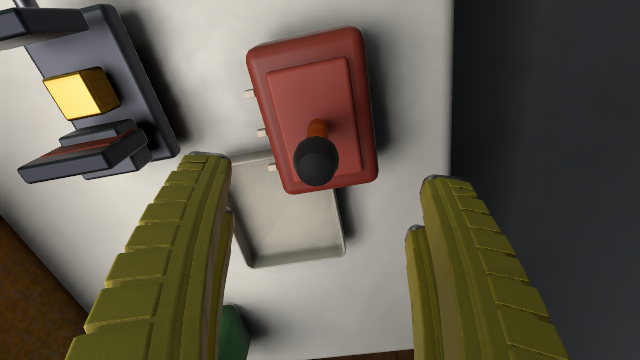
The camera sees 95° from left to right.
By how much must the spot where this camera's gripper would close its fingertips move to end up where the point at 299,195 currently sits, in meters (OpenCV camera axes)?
(-0.025, 0.004, 0.180)

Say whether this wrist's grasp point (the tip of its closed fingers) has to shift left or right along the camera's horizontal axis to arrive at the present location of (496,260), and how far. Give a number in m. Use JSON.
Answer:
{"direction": "right", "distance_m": 0.051}

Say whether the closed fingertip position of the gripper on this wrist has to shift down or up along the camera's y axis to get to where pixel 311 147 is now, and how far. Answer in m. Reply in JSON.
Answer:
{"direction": "up", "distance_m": 0.031}

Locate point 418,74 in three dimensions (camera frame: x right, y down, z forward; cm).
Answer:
(9.0, -9.6, 27.0)

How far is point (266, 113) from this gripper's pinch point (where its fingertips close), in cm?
11.8

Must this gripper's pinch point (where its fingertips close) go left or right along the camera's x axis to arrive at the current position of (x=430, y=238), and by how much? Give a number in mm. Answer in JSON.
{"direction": "right", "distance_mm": 40}

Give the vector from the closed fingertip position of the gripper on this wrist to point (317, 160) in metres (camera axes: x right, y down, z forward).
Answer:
(-0.004, -0.024, 0.019)

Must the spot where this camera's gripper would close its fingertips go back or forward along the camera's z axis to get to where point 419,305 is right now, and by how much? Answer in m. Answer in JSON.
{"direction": "back", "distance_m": 0.034}

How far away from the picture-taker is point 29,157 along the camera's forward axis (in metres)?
0.316

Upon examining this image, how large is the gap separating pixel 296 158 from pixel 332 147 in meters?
0.022

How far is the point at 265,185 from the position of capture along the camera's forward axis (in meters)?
0.320

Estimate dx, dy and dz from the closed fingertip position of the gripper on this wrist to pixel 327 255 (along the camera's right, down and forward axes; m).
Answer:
(0.007, 0.075, 0.200)

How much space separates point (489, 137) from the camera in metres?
0.522

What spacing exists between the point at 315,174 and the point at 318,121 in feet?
0.226

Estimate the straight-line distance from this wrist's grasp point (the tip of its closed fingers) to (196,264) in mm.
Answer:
77

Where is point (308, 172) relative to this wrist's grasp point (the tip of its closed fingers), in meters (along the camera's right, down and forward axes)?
(-0.009, -0.017, 0.021)

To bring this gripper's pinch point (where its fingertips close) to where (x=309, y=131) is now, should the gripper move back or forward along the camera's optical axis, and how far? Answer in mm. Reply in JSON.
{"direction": "forward", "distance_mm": 63}

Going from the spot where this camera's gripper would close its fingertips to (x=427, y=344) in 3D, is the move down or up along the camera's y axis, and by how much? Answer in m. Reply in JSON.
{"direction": "down", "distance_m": 0.041}

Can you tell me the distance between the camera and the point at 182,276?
74 millimetres

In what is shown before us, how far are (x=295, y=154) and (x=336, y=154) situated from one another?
0.024 meters
